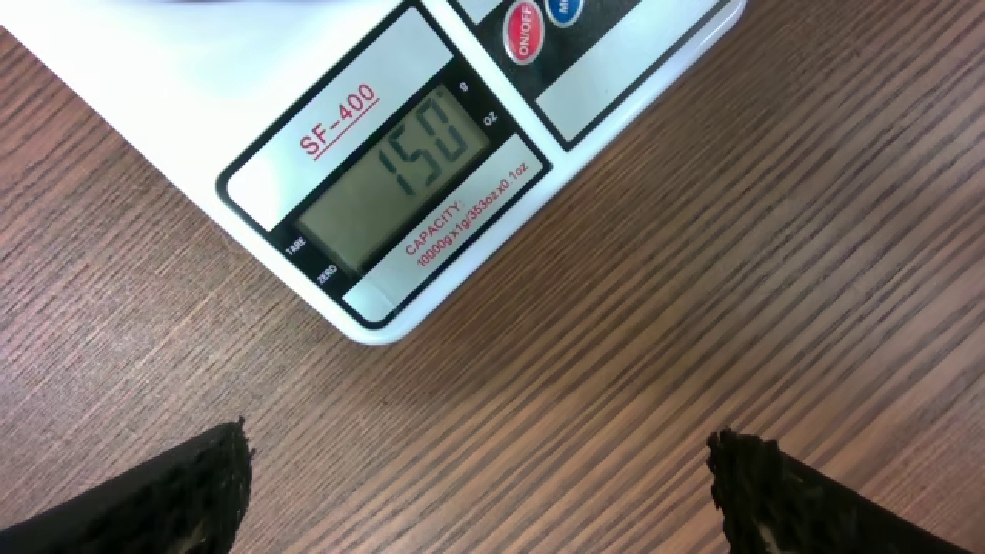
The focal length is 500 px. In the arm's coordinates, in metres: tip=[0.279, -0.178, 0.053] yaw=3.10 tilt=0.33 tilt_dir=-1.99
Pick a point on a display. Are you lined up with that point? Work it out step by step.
Display: pixel (408, 166)
Going straight down, the gripper lands at: (465, 352)
Offset right in the image: about -0.016 m
Offset up in the image: about 0.056 m
Image right, in the arm's axes = (cos(yaw), sin(yaw)) = (cos(3.10), sin(3.10)) = (-0.999, 0.042)
Image up, in the arm's axes = (-sin(yaw), cos(yaw)) = (-0.042, -0.999)
Move = offset right * image right + offset up * image up = -0.016 * (-0.999, 0.042) + 0.056 * (-0.042, -0.999) = (0.014, -0.057) m
Target = tip + move = (0.279, -0.178) + (0.014, -0.057) = (0.293, -0.235) m
Distance to move = sqrt(0.014^2 + (-0.057)^2) = 0.059 m
Lined up (within 0.02 m)? 0.059 >= 0.02, so no
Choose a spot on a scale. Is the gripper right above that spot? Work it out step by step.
Scale: pixel (371, 128)
Going straight down, the gripper lands at: (465, 352)
Offset right in the image: about -0.025 m
Offset up in the image: about 0.066 m
Image right, in the arm's axes = (cos(yaw), sin(yaw)) = (cos(3.10), sin(3.10)) = (-0.999, 0.042)
Image up, in the arm's axes = (-sin(yaw), cos(yaw)) = (-0.042, -0.999)
Move = offset right * image right + offset up * image up = -0.025 * (-0.999, 0.042) + 0.066 * (-0.042, -0.999) = (0.022, -0.067) m
Target = tip + move = (0.279, -0.178) + (0.022, -0.067) = (0.301, -0.245) m
Distance to move = sqrt(0.022^2 + (-0.067)^2) = 0.071 m
Lined up (within 0.02 m)? 0.071 >= 0.02, so no
